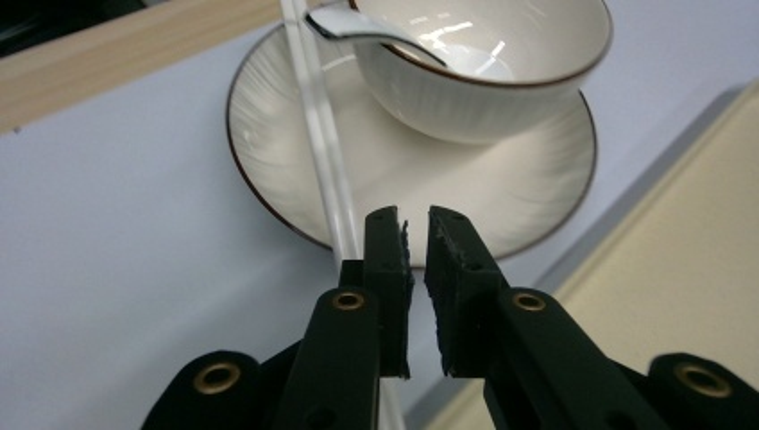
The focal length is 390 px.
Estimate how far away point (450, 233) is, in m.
0.086
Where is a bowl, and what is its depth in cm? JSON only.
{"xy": [523, 49], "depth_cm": 20.4}
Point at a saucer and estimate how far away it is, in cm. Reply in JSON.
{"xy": [514, 183], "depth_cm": 20.0}
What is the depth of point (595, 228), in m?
0.202
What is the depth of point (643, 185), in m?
0.219
